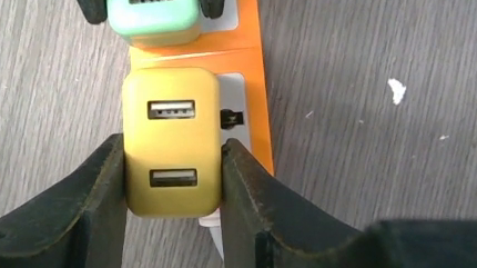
Along its longest axis, the yellow plug measures 4 cm.
